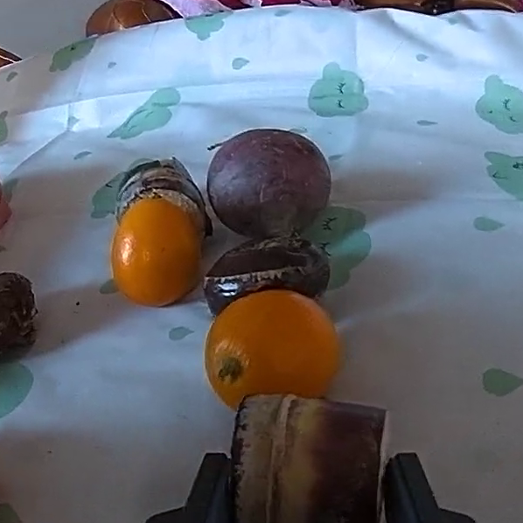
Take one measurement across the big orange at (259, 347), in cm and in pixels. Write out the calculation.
Actual size ≈ 3.6 cm
Edges: (205, 355), (338, 338)
Apparent size = √((338 - 205)² + (355 - 338)²) = 134 px
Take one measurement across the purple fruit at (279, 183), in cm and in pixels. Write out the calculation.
Actual size ≈ 5.0 cm
Edges: (206, 183), (331, 183)
Apparent size = 331 - 206 = 125 px
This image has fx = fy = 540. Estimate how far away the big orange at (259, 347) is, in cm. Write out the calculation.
Distance = focal length × actual size / apparent size = 540 × 3.6 / 134 = 14.5 cm
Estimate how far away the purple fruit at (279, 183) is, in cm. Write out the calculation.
Distance = focal length × actual size / apparent size = 540 × 5.0 / 125 = 21.6 cm
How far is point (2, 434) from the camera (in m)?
0.160
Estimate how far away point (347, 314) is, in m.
0.189
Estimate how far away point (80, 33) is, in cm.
228.1
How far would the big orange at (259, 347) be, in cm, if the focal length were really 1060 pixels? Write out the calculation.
Distance = focal length × actual size / apparent size = 1060 × 3.6 / 134 = 28.5 cm
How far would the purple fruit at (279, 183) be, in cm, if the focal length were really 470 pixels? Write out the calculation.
Distance = focal length × actual size / apparent size = 470 × 5.0 / 125 = 18.8 cm
